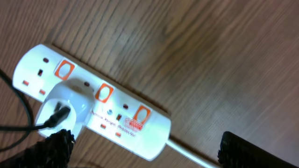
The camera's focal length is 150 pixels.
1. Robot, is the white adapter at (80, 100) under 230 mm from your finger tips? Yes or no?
Yes.
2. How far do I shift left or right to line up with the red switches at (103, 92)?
Left 0.055 m.
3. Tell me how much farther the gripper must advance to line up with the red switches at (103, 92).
About 0.093 m.
